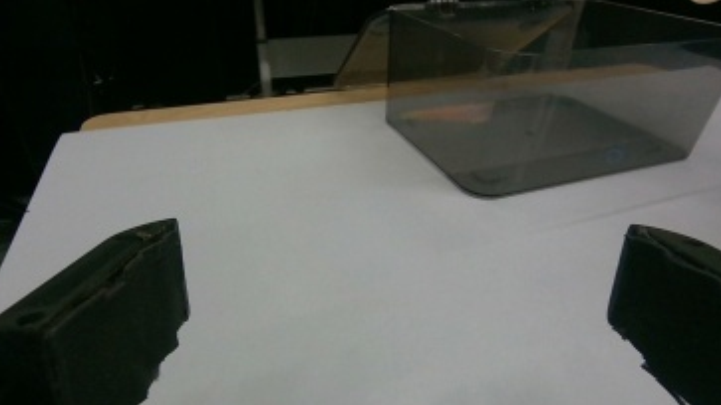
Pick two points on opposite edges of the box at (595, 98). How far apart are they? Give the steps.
True size ≈ 25.6 cm
Edges: (388, 98), (718, 98)
Apparent size = 718 − 388 = 330 px
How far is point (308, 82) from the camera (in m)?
1.800
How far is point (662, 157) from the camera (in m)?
0.348
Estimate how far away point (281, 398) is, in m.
0.177
